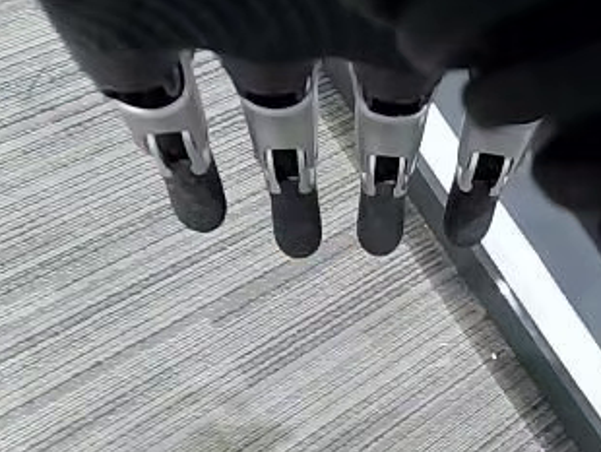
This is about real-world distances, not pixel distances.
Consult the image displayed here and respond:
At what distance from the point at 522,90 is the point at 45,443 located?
565 mm

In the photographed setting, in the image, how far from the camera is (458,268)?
61.1cm

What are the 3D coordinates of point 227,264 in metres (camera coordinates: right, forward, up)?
(-0.069, 0.596, -0.038)

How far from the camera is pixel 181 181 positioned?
0.535 feet

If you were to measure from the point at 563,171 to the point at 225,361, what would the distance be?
1.724 feet

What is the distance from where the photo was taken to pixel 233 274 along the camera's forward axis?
23.34 inches

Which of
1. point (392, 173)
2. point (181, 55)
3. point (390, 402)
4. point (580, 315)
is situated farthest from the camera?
point (390, 402)

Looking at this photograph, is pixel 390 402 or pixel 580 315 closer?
pixel 580 315

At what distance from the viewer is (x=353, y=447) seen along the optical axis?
1.801 ft

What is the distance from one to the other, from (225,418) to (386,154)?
0.44m

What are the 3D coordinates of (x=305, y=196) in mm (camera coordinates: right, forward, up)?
(2, 180, 8)

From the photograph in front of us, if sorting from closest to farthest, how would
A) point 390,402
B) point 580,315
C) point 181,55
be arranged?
point 181,55, point 580,315, point 390,402

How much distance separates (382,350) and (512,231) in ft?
0.57

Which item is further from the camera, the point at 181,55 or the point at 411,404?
the point at 411,404

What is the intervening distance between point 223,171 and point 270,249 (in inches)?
3.51

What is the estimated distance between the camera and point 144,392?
0.55m

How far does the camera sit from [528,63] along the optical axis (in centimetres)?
6.3

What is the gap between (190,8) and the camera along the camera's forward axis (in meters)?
0.08

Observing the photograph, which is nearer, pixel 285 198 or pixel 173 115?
pixel 173 115

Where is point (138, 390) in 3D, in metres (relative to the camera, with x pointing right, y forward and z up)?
(-0.145, 0.553, -0.149)

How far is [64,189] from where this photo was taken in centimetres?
60.9

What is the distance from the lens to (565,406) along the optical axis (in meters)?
0.52

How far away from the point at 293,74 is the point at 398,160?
0.04 meters
